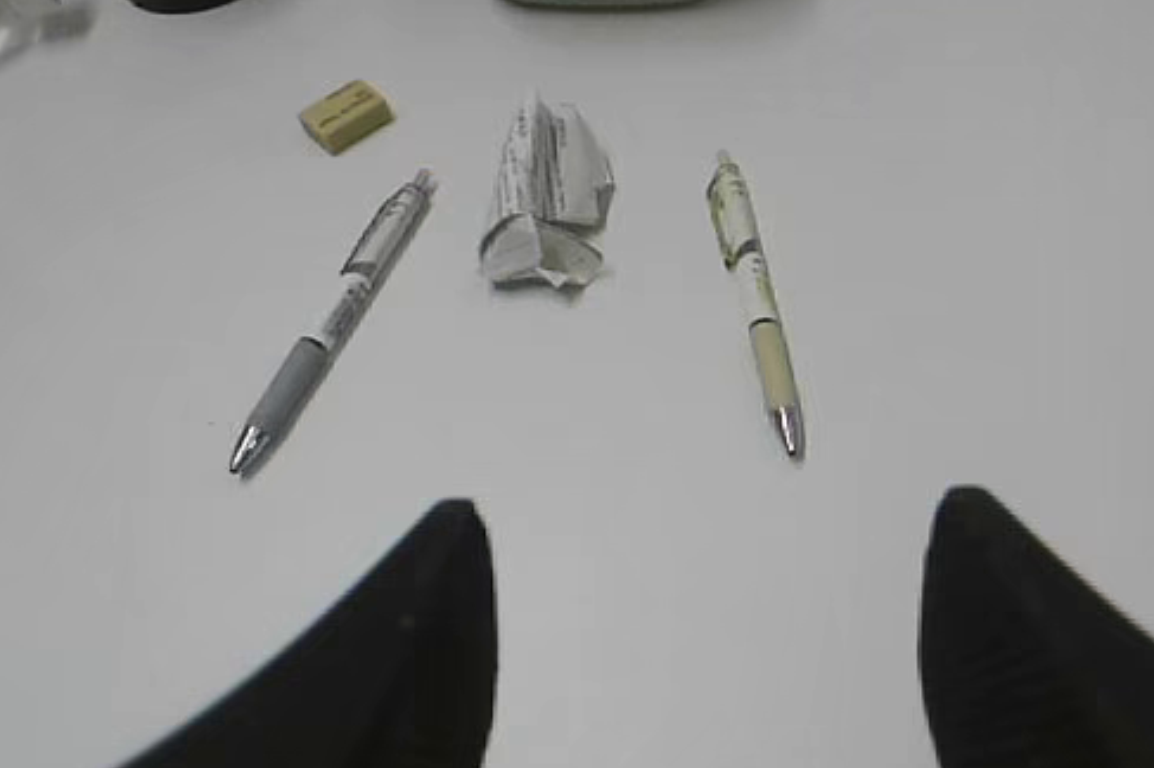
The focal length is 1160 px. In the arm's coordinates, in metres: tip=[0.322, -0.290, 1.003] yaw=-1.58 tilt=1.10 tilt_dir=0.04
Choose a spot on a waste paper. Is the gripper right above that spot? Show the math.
Waste paper: at (543, 195)
Where the gripper would land: below the image
Offset right in the image: about -0.073 m
Offset up in the image: about 0.256 m
Image right, in the arm's axes = (cos(yaw), sin(yaw)) = (cos(-1.58), sin(-1.58)) = (-0.009, -1.000)
Image up, in the arm's axes = (-sin(yaw), cos(yaw)) = (1.000, -0.009)
Move = offset right * image right + offset up * image up = -0.073 * (-0.009, -1.000) + 0.256 * (1.000, -0.009) = (0.257, 0.071) m
Target = tip + move = (0.322, -0.290) + (0.257, 0.071) = (0.579, -0.219) m
Distance to move = sqrt(0.257^2 + 0.071^2) = 0.267 m
Lined up (within 0.02 m)? 0.267 >= 0.02, so no
